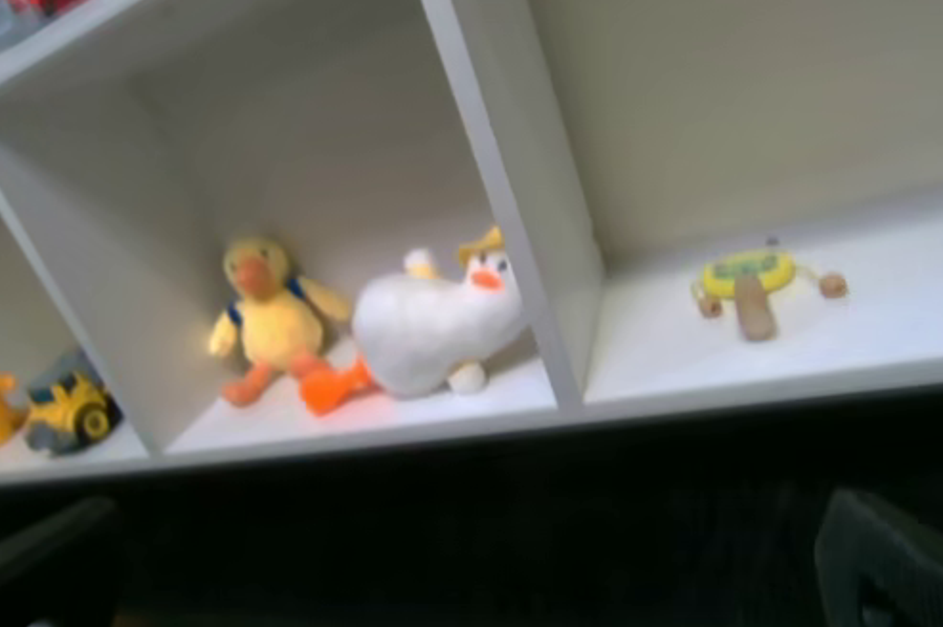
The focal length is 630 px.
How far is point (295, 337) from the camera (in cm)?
48.7
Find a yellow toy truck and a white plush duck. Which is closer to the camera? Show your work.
Yellow toy truck: pixel (71, 413), depth ~ 51.0 cm
White plush duck: pixel (429, 327), depth ~ 36.0 cm
Compare the depths: 36.0 < 51.0
Closer: white plush duck
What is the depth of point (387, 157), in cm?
46.2
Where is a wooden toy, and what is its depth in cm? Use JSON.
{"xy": [758, 283], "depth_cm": 34.7}
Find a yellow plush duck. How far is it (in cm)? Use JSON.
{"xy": [266, 318], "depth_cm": 48.6}
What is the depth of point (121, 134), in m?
0.478
